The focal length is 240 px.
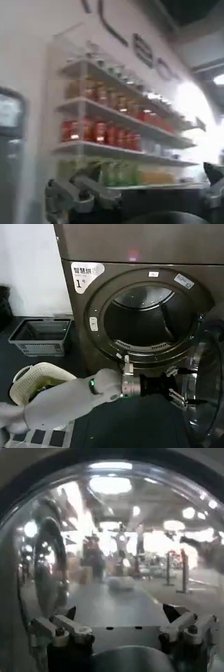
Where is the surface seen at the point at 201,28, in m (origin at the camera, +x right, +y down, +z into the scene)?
(1.684, -1.579, 4.264)

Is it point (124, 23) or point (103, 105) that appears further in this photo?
point (124, 23)

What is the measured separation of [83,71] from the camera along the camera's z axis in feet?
5.611

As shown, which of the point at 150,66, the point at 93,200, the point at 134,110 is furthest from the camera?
the point at 150,66

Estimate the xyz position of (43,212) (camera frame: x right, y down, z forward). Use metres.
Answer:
(-0.446, 0.655, 1.597)

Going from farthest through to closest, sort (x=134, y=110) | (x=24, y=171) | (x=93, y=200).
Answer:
1. (x=134, y=110)
2. (x=24, y=171)
3. (x=93, y=200)

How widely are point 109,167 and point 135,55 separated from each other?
1825 millimetres

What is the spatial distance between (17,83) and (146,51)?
2.318 m

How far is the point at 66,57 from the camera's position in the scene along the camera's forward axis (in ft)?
6.390

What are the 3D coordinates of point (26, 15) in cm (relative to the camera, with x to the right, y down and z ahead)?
(-62.8, -72.0, 184.0)

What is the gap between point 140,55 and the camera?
3.324m

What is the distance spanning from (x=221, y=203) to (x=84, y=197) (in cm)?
7.4

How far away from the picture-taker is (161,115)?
305.0 cm

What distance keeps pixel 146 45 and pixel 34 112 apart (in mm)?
2385

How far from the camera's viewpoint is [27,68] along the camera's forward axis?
5.697 feet

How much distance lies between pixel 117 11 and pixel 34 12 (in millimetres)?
1411

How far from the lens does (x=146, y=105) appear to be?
8.864 feet

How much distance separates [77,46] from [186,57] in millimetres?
3464

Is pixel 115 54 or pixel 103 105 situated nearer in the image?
pixel 103 105

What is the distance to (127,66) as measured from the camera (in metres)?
2.940

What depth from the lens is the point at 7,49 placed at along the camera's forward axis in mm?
1644

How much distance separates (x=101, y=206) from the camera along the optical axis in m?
0.126
